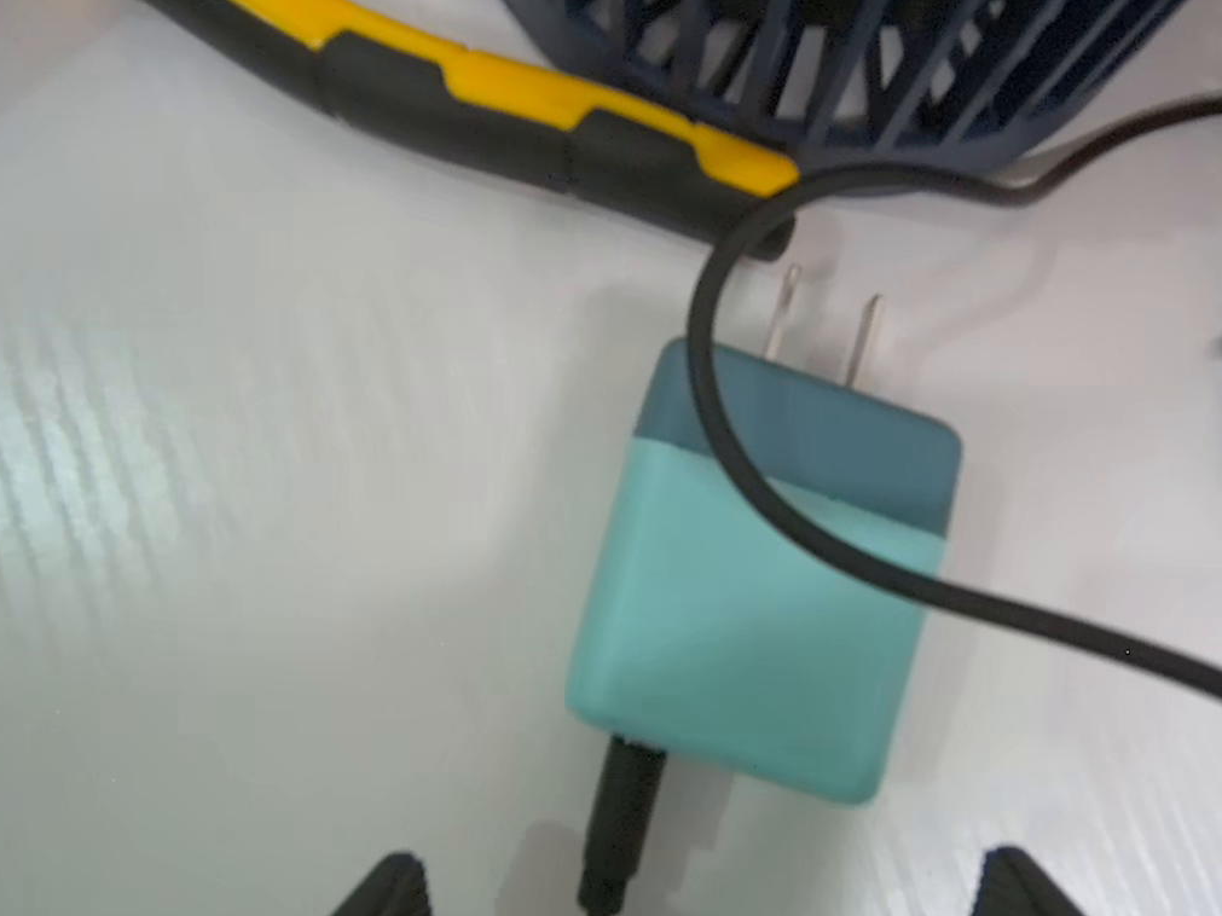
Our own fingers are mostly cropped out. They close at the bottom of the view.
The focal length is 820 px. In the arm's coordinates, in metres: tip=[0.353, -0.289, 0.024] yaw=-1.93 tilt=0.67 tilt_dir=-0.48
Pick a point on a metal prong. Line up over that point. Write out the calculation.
Metal prong: pixel (787, 289)
Spot straight below the gripper: (693, 849)
Offset right in the picture ≈ 0.015 m
Offset up in the picture ≈ 0.076 m
Picture right, in the arm's axes = (cos(yaw), sin(yaw)) = (cos(-1.93), sin(-1.93)) = (-0.352, -0.936)
Picture up, in the arm's axes = (-sin(yaw), cos(yaw)) = (0.936, -0.352)
Move = offset right * picture right + offset up * picture up = 0.015 * (-0.352, -0.936) + 0.076 * (0.936, -0.352) = (0.066, -0.041) m
Target = tip + move = (0.353, -0.289) + (0.066, -0.041) = (0.419, -0.330) m
Distance to move = sqrt(0.066^2 + (-0.041)^2) = 0.078 m
Already lined up (within 0.02 m)? 0.078 >= 0.02, so no
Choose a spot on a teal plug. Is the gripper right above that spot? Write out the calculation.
Teal plug: pixel (739, 651)
Spot straight below the gripper: (693, 849)
Offset right in the picture ≈ 0.004 m
Offset up in the picture ≈ 0.026 m
Picture right, in the arm's axes = (cos(yaw), sin(yaw)) = (cos(-1.93), sin(-1.93)) = (-0.352, -0.936)
Picture up, in the arm's axes = (-sin(yaw), cos(yaw)) = (0.936, -0.352)
Move = offset right * picture right + offset up * picture up = 0.004 * (-0.352, -0.936) + 0.026 * (0.936, -0.352) = (0.023, -0.013) m
Target = tip + move = (0.353, -0.289) + (0.023, -0.013) = (0.376, -0.302) m
Distance to move = sqrt(0.023^2 + (-0.013)^2) = 0.026 m
Lined up (within 0.02 m)? 0.026 >= 0.02, so no
